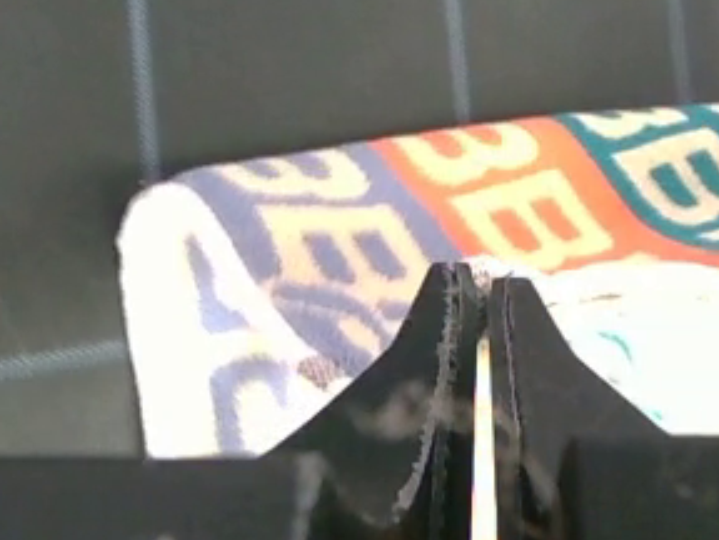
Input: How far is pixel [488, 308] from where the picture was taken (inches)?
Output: 5.2 inches
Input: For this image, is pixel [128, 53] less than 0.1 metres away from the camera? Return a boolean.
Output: false
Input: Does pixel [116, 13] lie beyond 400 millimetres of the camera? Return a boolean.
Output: false
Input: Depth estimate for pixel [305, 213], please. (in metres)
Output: 0.270 metres
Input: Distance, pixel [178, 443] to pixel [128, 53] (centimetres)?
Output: 10.3 centimetres
